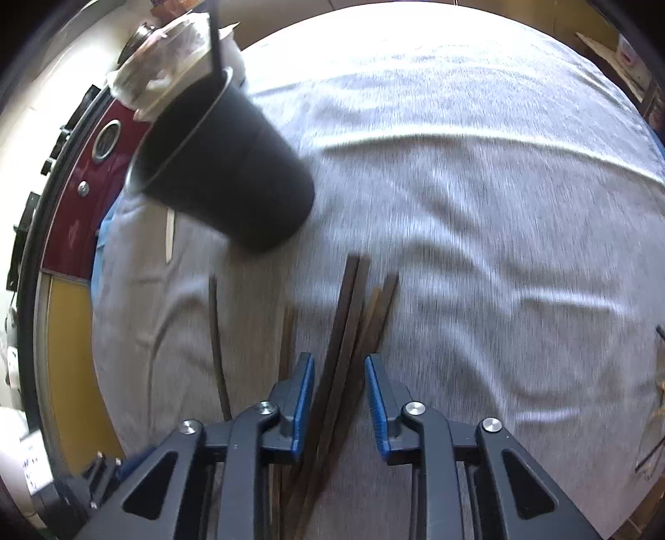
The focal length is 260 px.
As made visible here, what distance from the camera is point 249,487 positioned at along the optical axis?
0.046 meters

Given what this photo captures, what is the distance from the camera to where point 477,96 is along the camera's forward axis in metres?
0.137

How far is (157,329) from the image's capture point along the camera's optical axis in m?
0.208

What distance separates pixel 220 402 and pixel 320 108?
10.16 inches

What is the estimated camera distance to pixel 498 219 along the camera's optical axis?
124mm

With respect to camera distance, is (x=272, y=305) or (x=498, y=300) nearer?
(x=498, y=300)

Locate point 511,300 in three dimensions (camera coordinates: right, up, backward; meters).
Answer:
(0.095, -0.004, -0.116)

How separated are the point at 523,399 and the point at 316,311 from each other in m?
0.133

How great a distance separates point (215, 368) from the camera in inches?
6.81

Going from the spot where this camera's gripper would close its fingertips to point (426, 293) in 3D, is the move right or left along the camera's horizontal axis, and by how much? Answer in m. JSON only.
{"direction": "right", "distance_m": 0.047}

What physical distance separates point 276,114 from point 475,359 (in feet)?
0.862

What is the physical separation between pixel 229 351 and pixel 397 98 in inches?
9.40

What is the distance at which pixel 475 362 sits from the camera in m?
0.118

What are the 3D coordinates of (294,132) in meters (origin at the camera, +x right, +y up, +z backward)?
(-0.036, 0.138, -0.187)

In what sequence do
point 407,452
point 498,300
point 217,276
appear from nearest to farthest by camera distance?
point 407,452 < point 498,300 < point 217,276

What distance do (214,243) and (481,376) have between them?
213 millimetres

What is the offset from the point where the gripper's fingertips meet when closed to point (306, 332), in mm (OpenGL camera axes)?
(-20, 12, -23)

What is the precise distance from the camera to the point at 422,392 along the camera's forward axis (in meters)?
0.124

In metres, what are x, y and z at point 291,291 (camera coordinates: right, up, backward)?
(-0.029, 0.000, -0.161)

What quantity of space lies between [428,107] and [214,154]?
161 millimetres

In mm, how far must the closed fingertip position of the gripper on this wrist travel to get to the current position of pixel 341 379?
17

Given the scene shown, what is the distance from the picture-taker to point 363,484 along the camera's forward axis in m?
0.124

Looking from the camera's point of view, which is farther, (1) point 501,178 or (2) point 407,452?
(1) point 501,178

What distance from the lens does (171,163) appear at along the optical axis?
0.076 metres

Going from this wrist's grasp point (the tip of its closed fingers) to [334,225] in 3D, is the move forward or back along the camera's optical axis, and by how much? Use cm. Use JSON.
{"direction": "forward", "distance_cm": 2.8}

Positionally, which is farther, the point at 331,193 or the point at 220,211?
the point at 331,193

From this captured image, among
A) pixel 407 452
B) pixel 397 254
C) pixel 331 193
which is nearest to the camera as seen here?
pixel 407 452
